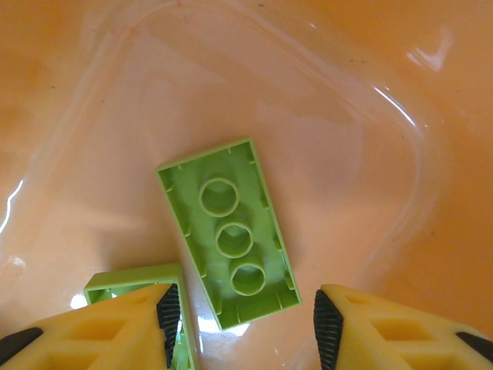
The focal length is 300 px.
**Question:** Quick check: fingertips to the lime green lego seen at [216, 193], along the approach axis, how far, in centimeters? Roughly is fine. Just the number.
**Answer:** 2

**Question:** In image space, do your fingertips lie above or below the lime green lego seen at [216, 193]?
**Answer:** below

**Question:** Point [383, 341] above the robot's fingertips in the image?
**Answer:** no

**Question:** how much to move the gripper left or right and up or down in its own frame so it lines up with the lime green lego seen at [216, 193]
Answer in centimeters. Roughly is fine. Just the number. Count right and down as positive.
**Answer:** -1, -3

